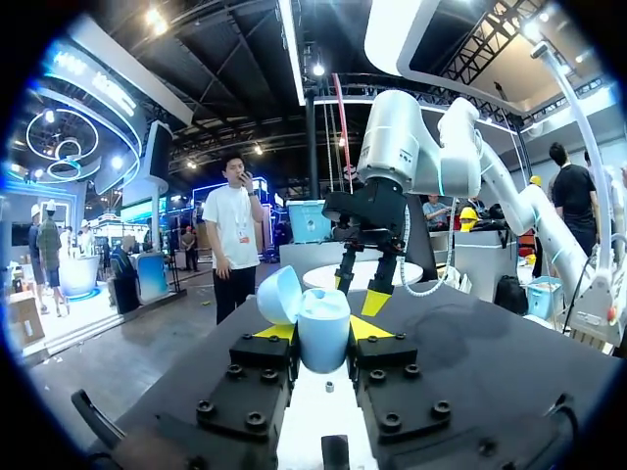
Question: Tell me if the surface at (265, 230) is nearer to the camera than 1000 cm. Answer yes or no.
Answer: Yes.

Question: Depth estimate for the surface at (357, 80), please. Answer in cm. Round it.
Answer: It's 263 cm away.

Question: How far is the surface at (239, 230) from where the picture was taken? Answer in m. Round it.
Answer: Close to 1.35 m.

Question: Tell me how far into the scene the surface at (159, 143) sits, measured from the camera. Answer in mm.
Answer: Roughly 2131 mm from the viewpoint.

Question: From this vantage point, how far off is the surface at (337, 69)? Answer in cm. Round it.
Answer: Roughly 243 cm from the viewpoint.

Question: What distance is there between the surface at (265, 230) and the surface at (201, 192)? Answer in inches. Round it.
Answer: 97 in or so.

